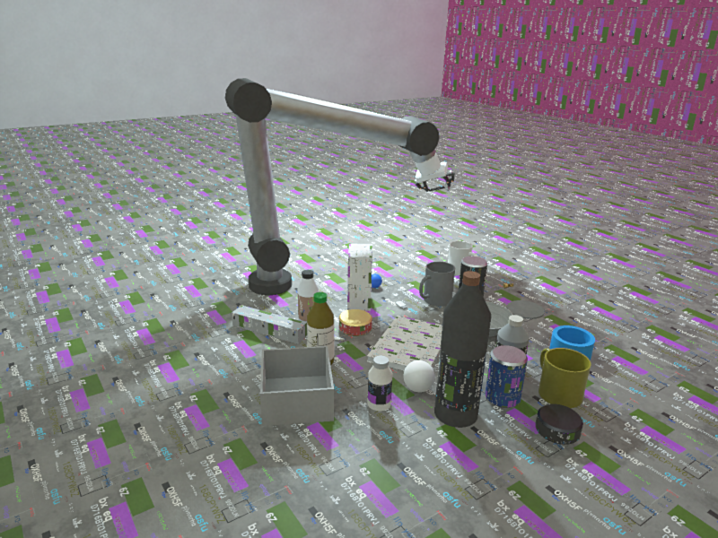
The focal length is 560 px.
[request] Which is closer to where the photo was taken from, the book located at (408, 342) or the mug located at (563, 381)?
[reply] The mug is closest.
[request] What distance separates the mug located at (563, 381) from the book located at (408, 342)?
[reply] That's roughly 0.37 metres.
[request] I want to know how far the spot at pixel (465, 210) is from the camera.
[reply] Its depth is about 2.35 metres.
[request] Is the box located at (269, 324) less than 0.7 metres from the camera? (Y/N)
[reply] N.
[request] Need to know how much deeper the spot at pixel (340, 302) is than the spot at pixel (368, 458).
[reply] Looks like 0.55 metres.
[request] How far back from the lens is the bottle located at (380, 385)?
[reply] About 1.12 metres from the camera.
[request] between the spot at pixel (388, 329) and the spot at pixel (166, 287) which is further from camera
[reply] The spot at pixel (166, 287), I'd say.
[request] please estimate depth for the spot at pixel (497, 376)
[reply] Close to 1.13 metres.
